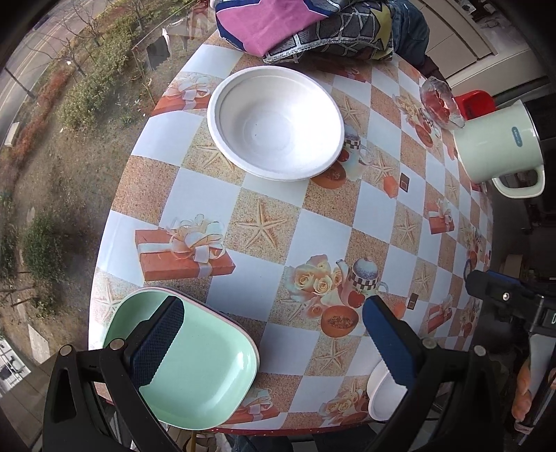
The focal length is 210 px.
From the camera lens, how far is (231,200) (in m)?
0.20

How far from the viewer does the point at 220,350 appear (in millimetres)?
185

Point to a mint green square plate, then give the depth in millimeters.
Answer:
[195, 364], 181 millimeters

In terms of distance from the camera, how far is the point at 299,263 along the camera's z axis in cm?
21.8

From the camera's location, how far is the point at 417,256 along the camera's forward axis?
0.857 feet

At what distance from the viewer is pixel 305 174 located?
173 millimetres

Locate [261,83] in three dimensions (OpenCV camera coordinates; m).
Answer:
(-0.012, -0.158, 0.180)

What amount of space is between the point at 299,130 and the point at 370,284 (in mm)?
199

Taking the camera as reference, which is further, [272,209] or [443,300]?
[443,300]

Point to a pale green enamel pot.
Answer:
[493,138]

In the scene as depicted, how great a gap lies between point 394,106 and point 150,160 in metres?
0.36

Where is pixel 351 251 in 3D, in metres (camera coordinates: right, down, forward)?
(0.088, 0.016, 0.231)

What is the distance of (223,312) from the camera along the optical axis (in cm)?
19.9

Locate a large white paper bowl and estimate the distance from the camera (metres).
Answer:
(274, 121), 0.213 metres

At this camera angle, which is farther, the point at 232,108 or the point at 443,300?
the point at 443,300

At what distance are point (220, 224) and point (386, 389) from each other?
1.134 feet

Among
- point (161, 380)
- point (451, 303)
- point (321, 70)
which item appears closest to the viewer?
point (161, 380)

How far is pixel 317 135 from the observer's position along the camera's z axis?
19.8 cm

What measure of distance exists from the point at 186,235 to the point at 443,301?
1.367 feet

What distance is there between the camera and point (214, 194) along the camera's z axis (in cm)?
19.8
